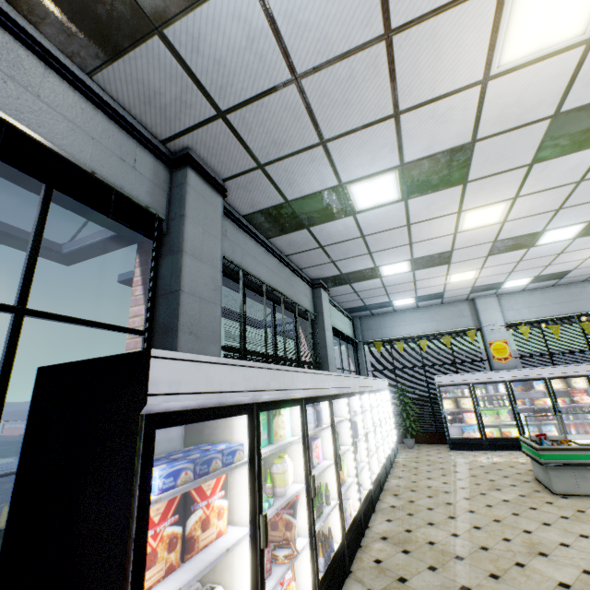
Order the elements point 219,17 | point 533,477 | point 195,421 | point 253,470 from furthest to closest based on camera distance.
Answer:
point 533,477
point 219,17
point 253,470
point 195,421

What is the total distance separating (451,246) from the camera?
680 cm

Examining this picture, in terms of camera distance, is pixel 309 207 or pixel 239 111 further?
pixel 309 207

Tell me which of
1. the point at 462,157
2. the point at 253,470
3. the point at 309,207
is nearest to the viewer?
the point at 253,470

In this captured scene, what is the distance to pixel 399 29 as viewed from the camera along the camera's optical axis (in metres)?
2.59

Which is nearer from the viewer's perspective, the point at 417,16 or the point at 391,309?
the point at 417,16

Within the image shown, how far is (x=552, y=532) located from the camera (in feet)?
13.3

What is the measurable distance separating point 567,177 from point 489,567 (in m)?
5.59

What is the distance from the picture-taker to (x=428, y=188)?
4723 millimetres

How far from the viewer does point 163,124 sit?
3.32 m

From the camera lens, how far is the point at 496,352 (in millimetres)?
10336

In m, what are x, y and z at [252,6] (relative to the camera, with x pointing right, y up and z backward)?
(-0.34, 2.31, -2.37)

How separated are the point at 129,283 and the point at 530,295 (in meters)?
12.6

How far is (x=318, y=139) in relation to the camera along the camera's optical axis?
366 cm

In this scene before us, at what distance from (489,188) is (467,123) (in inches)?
66.5

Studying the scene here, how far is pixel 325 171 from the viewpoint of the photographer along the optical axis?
421 cm

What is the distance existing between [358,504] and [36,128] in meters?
5.77

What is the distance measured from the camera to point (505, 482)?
20.1 ft

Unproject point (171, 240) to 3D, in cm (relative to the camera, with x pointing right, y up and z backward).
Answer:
(-138, 61, -329)

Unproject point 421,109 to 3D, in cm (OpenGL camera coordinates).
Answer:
(144, 211, -336)

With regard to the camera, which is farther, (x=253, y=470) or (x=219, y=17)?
(x=219, y=17)

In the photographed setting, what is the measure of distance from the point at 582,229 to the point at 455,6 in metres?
6.38

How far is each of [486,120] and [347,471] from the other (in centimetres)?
522
